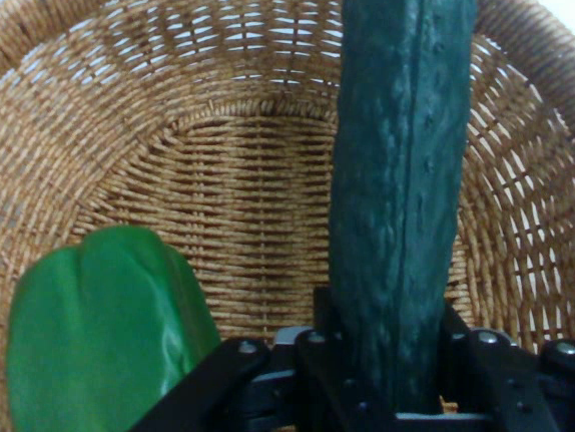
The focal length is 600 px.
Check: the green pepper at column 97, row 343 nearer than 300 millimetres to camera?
yes

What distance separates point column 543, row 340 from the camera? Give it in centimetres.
22.8

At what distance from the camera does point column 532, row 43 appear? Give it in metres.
0.214

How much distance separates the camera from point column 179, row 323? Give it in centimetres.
19.9

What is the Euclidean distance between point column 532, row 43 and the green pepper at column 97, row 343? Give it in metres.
0.179

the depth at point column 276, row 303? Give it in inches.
10.2

